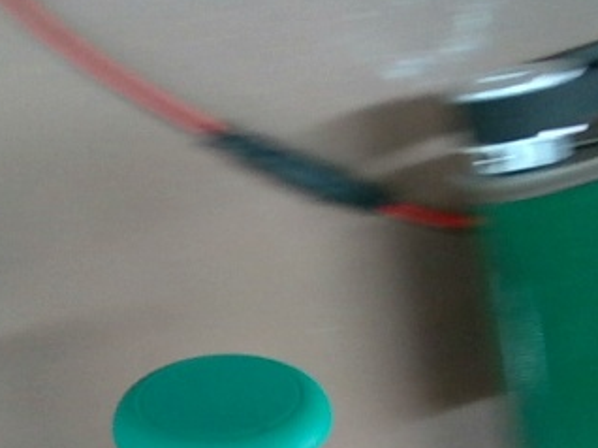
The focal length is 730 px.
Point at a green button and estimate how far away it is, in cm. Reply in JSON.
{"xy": [226, 420], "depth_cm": 13.2}
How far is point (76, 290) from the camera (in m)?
0.236
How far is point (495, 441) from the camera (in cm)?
28.8
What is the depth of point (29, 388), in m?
0.246
